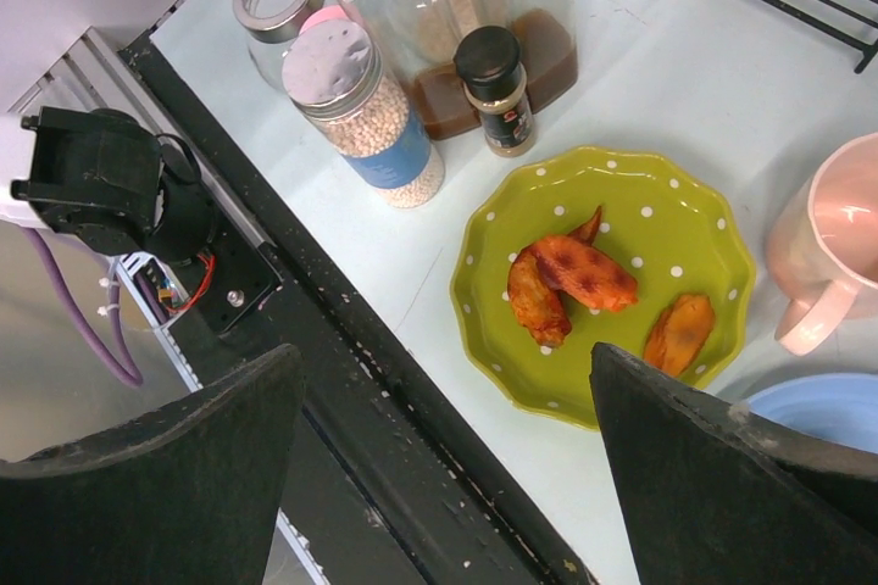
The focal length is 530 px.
### A list of the two items meant to run from left to right was accidentally written right to left. Which item heads that mistaken list, the small black-capped spice jar at x=488, y=66 or the pink cup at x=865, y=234? Return JSON.
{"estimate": "the pink cup"}

### Suppose the pink cup is centered in the frame; which way should the camera turn to center the small black-capped spice jar at x=488, y=66 instead, right or left? Return JSON.
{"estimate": "left"}

### If you rotated this photo by 180 degrees, would the small black-capped spice jar at x=488, y=66 be the higher of the two, compared with the pink cup? Return JSON.
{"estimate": "no"}

### If you cropped rows off the bottom of the photo one at a time, which of the small black-capped spice jar at x=488, y=66 or the pink cup would disappear first? Return JSON.
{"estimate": "the pink cup"}

